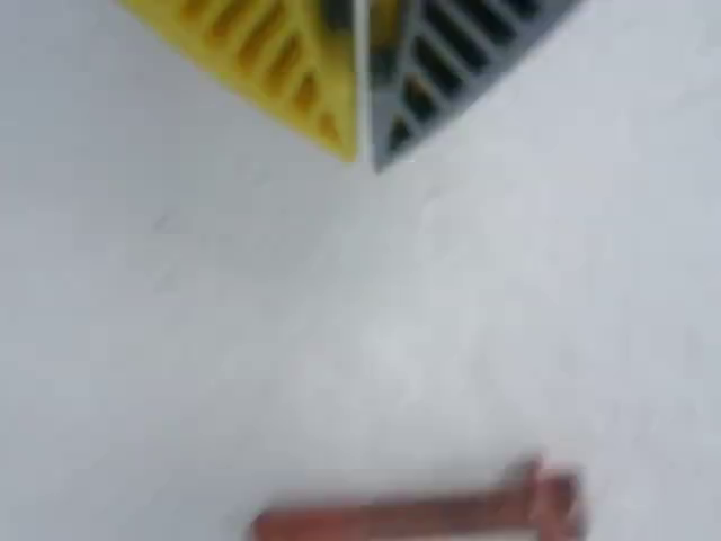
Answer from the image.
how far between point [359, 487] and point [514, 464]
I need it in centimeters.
~6 centimetres.
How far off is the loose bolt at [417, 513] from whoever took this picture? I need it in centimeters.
~19 centimetres.
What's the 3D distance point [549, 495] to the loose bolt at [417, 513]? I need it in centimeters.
~5 centimetres.
